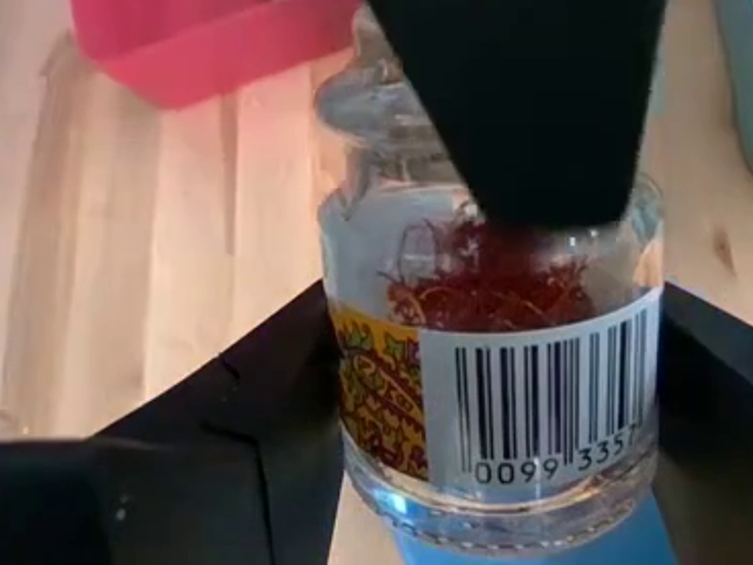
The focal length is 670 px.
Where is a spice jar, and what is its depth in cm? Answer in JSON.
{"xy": [498, 320], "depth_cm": 6.6}
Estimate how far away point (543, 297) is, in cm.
6.6
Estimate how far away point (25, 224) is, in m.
0.377
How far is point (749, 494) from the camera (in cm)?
6.7
